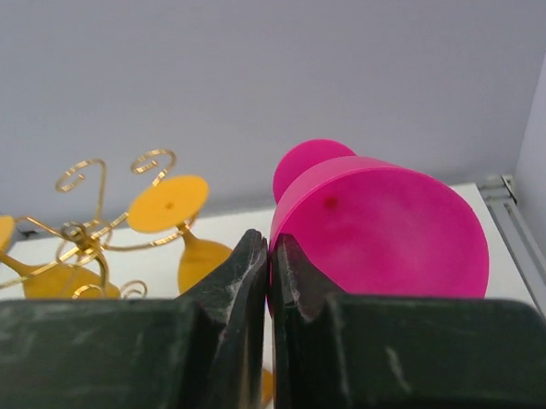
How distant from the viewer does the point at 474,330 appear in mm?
32

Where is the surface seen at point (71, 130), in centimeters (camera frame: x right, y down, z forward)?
(-40.4, -14.8, 72.2)

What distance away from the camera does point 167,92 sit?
2.115ft

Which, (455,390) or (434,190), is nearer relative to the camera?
(455,390)

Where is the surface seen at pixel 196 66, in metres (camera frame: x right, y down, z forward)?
(-0.129, -0.232, 0.605)

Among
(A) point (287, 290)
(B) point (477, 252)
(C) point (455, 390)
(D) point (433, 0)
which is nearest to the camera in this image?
(C) point (455, 390)

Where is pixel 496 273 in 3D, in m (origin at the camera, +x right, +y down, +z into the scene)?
(0.352, 0.109, 0.566)

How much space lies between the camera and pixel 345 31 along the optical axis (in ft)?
1.786

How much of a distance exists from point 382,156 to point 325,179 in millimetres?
616

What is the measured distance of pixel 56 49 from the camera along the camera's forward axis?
599mm

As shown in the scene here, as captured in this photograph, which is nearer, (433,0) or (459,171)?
(433,0)

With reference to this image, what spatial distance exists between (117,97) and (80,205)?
1.177 ft

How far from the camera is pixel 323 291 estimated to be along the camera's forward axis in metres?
0.086

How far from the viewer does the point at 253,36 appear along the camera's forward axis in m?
0.560

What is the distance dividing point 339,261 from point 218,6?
49.1 centimetres

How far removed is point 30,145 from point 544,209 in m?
0.987

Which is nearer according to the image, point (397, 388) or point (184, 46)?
point (397, 388)

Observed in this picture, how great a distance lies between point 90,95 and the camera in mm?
660

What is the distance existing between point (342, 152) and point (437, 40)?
1.279 feet

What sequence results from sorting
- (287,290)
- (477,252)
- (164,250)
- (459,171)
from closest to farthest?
(287,290), (477,252), (459,171), (164,250)

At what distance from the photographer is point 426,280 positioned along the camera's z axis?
0.532 ft

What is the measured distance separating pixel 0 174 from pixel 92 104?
35.2 centimetres

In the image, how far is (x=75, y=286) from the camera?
432mm
